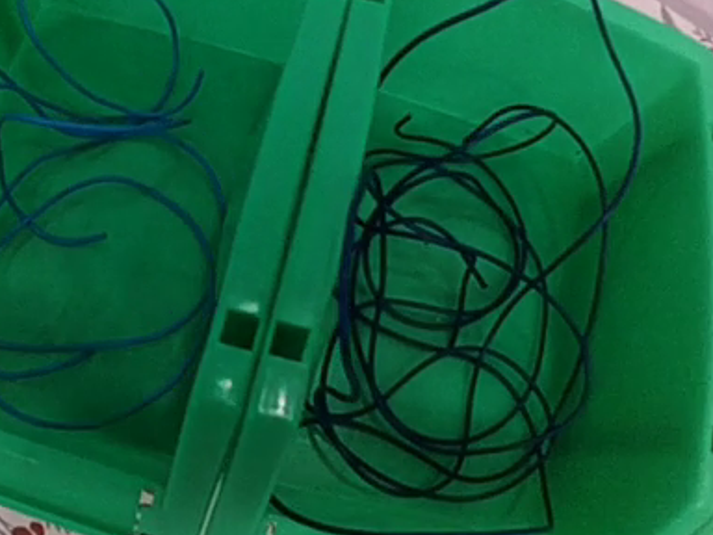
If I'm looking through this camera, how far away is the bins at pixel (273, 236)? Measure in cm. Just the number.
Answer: 12.5
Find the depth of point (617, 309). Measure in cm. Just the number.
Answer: 19.5
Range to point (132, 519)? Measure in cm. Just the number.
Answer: 13.9
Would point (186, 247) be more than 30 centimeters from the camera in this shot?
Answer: No
